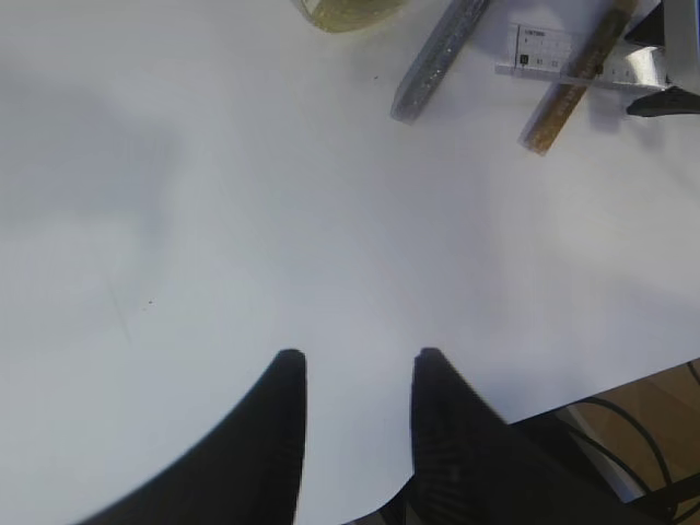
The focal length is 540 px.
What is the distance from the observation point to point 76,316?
0.278 metres

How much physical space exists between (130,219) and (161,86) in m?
0.070

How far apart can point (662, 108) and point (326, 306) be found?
0.739ft

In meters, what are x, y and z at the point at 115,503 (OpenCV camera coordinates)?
(-0.125, 0.138, 0.289)

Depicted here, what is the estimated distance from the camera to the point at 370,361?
1.051 feet

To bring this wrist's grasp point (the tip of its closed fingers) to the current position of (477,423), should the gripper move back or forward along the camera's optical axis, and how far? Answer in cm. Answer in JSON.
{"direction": "back", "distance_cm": 3.5}

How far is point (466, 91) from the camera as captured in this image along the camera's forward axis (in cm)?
32.0

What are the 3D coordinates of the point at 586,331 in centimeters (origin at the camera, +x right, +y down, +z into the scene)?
(15.6, 5.8, 35.7)

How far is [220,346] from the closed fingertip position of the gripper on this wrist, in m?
0.193

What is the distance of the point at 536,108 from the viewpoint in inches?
13.08

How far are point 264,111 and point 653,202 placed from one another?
0.261m

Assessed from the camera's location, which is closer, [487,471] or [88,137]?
[487,471]

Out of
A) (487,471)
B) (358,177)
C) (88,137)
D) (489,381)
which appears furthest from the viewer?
(489,381)

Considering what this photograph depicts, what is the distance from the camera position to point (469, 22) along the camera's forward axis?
307mm

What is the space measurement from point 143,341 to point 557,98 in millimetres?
279

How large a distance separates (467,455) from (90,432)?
0.267m

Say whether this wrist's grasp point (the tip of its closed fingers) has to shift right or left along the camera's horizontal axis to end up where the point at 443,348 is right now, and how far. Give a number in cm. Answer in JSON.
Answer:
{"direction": "right", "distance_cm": 5.5}

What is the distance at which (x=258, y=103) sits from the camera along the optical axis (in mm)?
291

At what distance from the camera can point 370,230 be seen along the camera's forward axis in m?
0.313

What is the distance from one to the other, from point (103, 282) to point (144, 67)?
0.112 m

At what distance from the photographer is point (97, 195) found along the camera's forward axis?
27.5 centimetres

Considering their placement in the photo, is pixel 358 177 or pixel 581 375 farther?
pixel 581 375

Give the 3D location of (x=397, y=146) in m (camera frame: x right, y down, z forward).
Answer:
(0.027, -0.057, 0.312)

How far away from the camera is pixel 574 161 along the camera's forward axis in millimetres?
342

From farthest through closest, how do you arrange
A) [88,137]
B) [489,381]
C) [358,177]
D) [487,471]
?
[489,381] → [358,177] → [88,137] → [487,471]

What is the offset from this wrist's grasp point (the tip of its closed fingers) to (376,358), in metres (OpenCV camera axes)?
(0.013, 0.036, 0.201)

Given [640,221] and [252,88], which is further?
[640,221]
